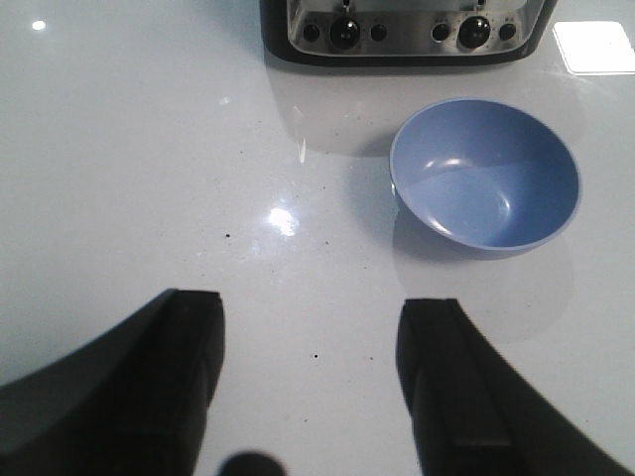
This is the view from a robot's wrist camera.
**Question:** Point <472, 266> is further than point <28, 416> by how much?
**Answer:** Close to 30.1 cm.

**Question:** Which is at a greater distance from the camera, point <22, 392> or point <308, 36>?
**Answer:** Point <308, 36> sits farther back.

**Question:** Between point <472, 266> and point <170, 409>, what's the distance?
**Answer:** The distance is about 32.1 cm.

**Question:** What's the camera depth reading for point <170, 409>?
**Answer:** Roughly 8.0 cm from the viewpoint.

